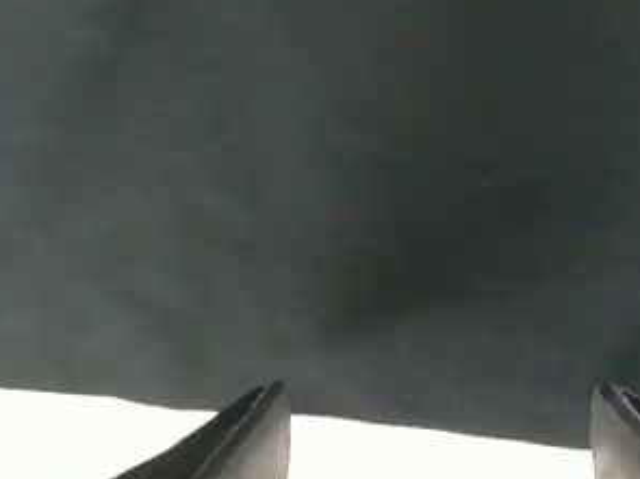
The spot at column 352, row 200 is at a depth of 139 millimeters.
Looking through the camera, the spot at column 224, row 159 is about 139 millimeters away.
The spot at column 467, row 241 is at a depth of 139 millimeters.
